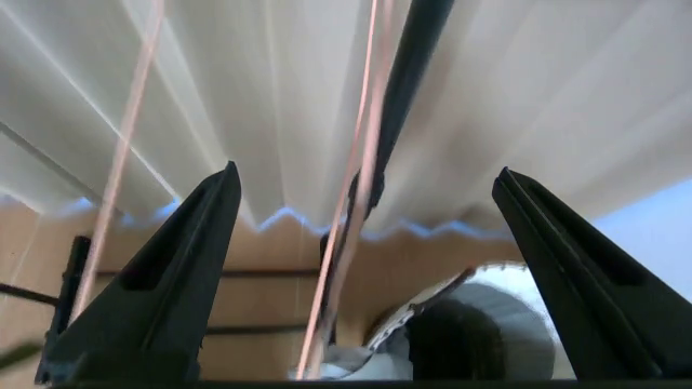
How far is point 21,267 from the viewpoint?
0.950m

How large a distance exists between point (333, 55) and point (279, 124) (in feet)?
0.676

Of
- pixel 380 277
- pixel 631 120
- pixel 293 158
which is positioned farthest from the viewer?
pixel 380 277

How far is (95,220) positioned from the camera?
1.022 m

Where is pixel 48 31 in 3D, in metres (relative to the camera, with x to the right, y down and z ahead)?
(-0.404, -0.223, 0.472)

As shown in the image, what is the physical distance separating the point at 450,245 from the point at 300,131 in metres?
0.676

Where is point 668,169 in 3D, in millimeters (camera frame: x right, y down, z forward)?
(657, -55, 712)

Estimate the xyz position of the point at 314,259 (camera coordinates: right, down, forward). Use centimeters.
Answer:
(-9.4, 19.2, 106.4)

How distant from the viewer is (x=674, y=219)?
75.5 centimetres

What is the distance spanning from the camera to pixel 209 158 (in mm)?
820

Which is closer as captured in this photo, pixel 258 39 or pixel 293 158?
pixel 258 39

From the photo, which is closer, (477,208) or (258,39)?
(258,39)

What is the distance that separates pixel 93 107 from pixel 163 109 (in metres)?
0.135

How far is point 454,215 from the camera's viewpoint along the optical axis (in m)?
1.090

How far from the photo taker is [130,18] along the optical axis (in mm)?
453

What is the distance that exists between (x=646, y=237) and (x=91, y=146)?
1247mm

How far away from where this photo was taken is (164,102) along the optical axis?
605mm

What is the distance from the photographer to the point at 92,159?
769mm

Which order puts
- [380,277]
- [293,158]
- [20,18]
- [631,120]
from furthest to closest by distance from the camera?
[380,277], [293,158], [631,120], [20,18]

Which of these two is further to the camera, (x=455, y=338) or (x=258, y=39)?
(x=455, y=338)

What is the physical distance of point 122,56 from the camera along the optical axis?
0.506 m

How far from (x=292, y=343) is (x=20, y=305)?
724 millimetres

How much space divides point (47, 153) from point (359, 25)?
701 millimetres
